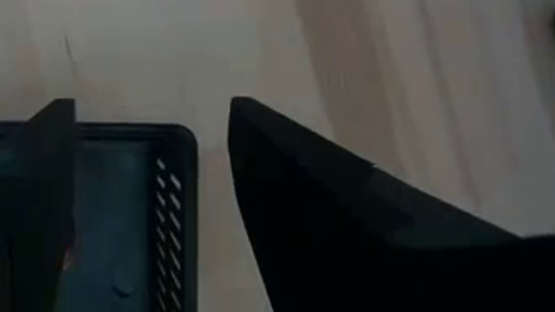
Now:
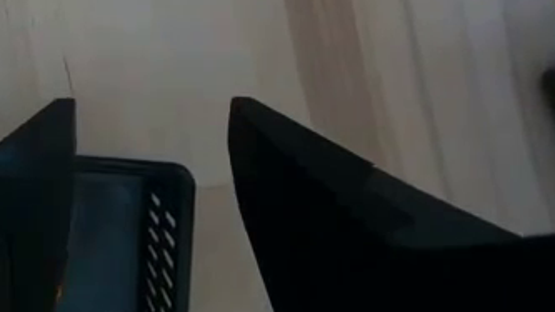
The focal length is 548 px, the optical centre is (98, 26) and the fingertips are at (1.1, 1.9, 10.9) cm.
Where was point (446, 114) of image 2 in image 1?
[454, 62]
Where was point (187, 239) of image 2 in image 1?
[192, 202]
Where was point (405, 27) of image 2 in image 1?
out of view
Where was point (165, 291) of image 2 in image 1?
[174, 253]
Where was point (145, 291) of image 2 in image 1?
[155, 254]
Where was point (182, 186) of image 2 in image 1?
[185, 147]
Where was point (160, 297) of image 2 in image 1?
[170, 260]
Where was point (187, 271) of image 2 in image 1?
[194, 233]
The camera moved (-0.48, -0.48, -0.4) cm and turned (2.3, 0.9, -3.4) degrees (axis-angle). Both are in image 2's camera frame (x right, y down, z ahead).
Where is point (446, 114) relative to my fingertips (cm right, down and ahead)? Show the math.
In image 1: (454, 62)
Lens distortion: small, but the point shifts too little to triangulate reliably
Depth by eye ~ 22.9 cm
Right of the camera ~ 14.7 cm
Down from the camera ~ 3.7 cm
From the fingertips = (right, down, depth) - fingertips = (14.7, 3.7, 22.9) - (1.1, 1.9, 10.9) = (13.6, 1.8, 12.0) cm
Between the fingers? no
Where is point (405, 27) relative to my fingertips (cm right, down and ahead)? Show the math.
In image 1: out of view, so can't triangulate
Depth by eye ~ 23.2 cm
Right of the camera = (x - centre x) * depth / focal length = (405 - 98) * 23.2 / 548 = 13.0 cm
Down from the camera = (y - centre y) * depth / focal length = (27 - 26) * 23.2 / 548 = 0.0 cm
From the fingertips = (right, down, depth) - fingertips = (13.0, 0.0, 23.2) - (1.1, 1.9, 10.9) = (11.9, -1.9, 12.3) cm
Between the fingers? no
